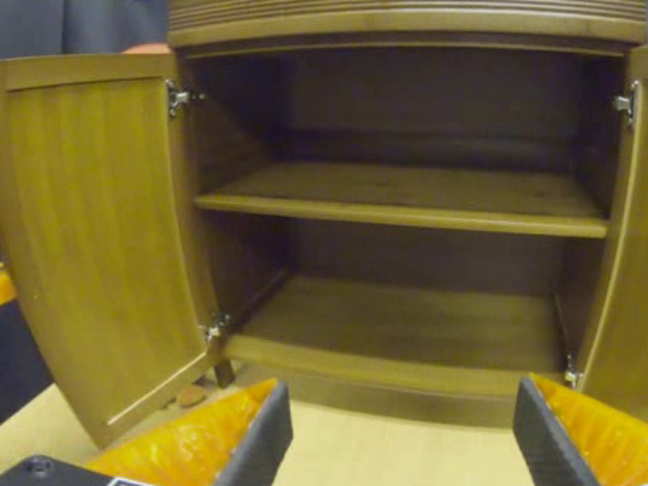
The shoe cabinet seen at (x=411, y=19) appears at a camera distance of 40 centimeters.
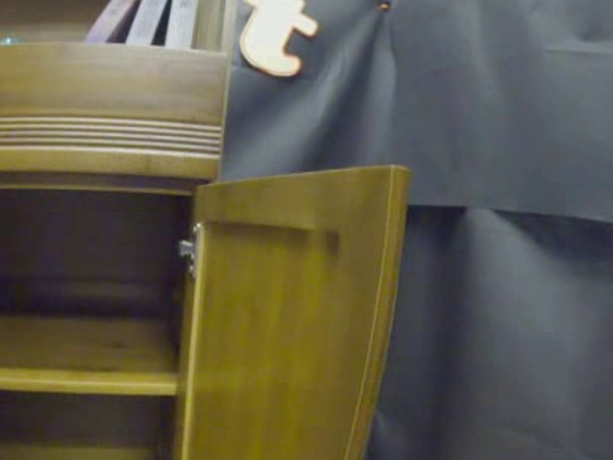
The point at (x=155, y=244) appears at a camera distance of 83 centimeters.
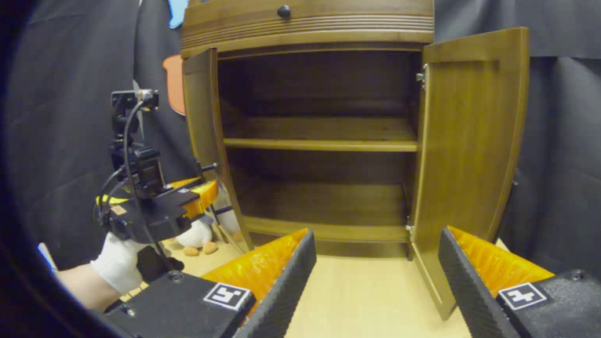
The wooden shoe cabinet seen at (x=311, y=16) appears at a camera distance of 39 centimeters.
